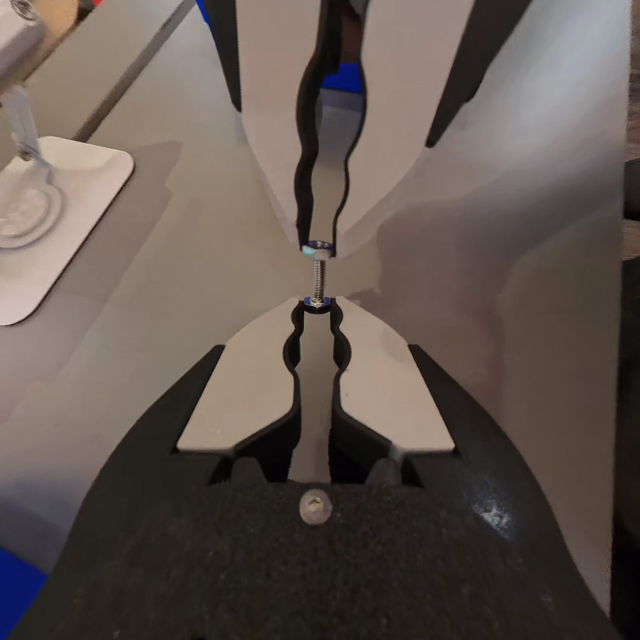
- If you measured from the camera, would point (473, 219) or point (155, 161) be closer?
= point (473, 219)
- is point (415, 436) behind point (484, 555) depth-wise
= yep
- Could you estimate how far point (301, 229) is from the camera (meters)? Just the number.
= 0.117
- Need depth of point (542, 69) from the camera. In meters, please. Just the number.
= 0.295
- Give the 3D distance separating point (155, 161) and point (484, 555). In meters, please. Just the number.
= 0.410
